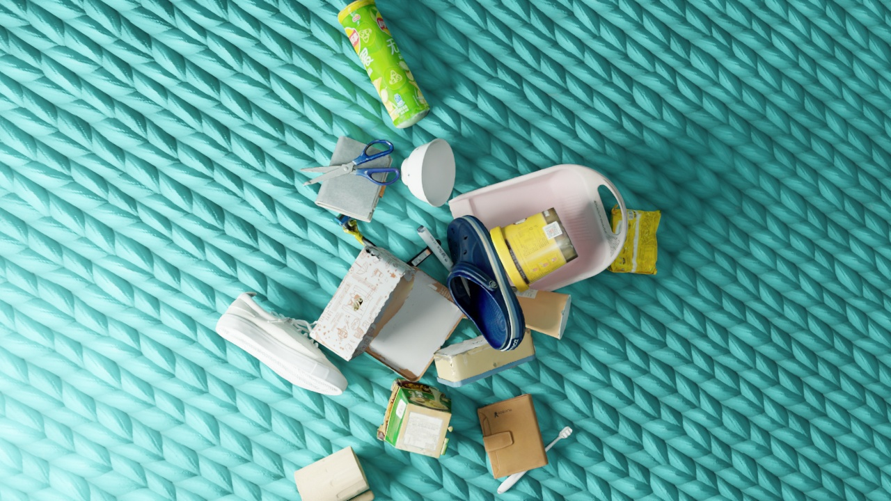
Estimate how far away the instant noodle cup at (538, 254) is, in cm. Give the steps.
Endpoints: (501, 262), (567, 234)
Physical size: about 12.0 cm
Apparent size = sqrt((567 - 501)^2 + (262 - 234)^2) = 72 px
Focal length: about 640 px
Depth = focal length * physical size / apparent size = 640 * 12.0 / 72 = 106.7 cm
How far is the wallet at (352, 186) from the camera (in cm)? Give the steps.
Endpoints: (381, 144), (347, 215)
Physical size: about 13.8 cm
Apparent size = sqrt((381 - 347)^2 + (215 - 144)^2) = 79 px
Depth = focal length * physical size / apparent size = 640 * 13.8 / 79 = 111.8 cm
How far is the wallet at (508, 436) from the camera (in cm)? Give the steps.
Endpoints: (503, 400), (521, 472)
Physical size: about 13.5 cm
Apparent size = sqrt((521 - 503)^2 + (472 - 400)^2) = 74 px
Depth = focal length * physical size / apparent size = 640 * 13.5 / 74 = 116.8 cm
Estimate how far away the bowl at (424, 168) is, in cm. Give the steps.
Endpoints: (436, 138), (435, 207)
Physical size: about 12.0 cm
Apparent size = sqrt((436 - 435)^2 + (207 - 138)^2) = 69 px
Depth = focal length * physical size / apparent size = 640 * 12.0 / 69 = 111.3 cm
